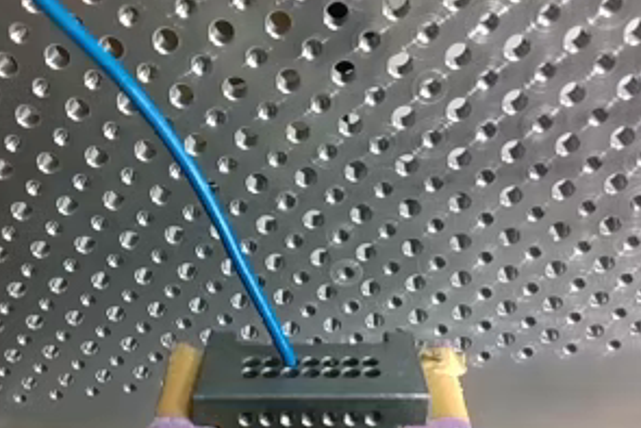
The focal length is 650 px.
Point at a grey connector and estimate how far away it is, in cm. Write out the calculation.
Pixel: (309, 398)
Edges: (194, 389), (424, 389)
Apparent size = 424 - 194 = 230 px
Physical size ≈ 3.8 cm
Distance = focal length × physical size / apparent size = 650 × 3.8 / 230 = 10.7 cm
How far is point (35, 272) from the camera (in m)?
0.29
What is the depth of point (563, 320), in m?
0.30
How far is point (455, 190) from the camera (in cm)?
26.1
